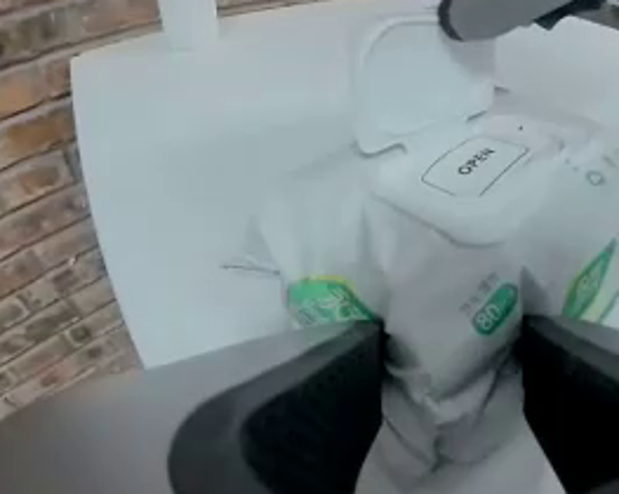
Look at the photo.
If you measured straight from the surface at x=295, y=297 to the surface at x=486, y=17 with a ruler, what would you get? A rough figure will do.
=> About 5 in.
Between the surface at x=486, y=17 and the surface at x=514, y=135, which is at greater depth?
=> the surface at x=514, y=135
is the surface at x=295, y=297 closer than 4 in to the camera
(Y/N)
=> N
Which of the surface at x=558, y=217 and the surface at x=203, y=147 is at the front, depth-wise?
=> The surface at x=558, y=217, by the look of it.
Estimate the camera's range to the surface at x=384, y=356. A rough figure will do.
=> Looks like 5 in.
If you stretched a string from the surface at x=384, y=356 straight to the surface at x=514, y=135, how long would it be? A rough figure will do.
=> Straight line: 4 in.
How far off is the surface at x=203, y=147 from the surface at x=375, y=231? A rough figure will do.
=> Roughly 6 in in a straight line.
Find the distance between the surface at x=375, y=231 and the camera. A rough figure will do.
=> Estimated at 5 in.
